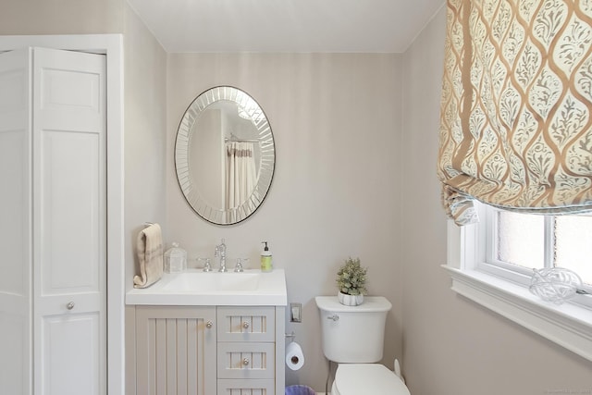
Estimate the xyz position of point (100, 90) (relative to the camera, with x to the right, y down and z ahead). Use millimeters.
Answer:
(-925, -508, 1452)

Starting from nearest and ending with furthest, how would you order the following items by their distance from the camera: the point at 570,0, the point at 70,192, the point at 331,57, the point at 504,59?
the point at 570,0 < the point at 504,59 < the point at 70,192 < the point at 331,57

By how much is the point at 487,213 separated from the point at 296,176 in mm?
1101

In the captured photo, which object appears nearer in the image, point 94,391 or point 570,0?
point 570,0

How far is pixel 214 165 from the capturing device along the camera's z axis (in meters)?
2.01

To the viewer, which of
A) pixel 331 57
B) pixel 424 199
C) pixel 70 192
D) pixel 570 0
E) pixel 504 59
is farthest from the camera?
pixel 331 57

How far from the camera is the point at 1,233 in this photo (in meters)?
1.43

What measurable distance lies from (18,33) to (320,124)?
160 centimetres

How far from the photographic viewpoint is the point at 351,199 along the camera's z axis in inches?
79.6

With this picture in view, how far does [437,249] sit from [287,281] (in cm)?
95

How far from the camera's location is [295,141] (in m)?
2.02

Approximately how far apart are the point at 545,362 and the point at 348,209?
1259 mm

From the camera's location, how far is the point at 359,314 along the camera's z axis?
1.78 meters

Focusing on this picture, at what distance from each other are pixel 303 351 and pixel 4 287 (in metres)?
1.63

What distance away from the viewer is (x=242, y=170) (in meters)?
2.01

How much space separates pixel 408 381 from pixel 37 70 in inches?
102

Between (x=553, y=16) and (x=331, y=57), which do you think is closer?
(x=553, y=16)

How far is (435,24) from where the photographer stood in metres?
1.56

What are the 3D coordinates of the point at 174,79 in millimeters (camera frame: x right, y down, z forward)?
(-798, -777, 2014)

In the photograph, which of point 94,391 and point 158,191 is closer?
point 94,391

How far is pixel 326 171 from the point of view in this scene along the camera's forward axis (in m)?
2.02

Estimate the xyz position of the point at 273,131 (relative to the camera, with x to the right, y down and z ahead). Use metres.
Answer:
(-0.15, -0.43, 2.01)

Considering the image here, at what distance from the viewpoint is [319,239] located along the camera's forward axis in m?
2.02
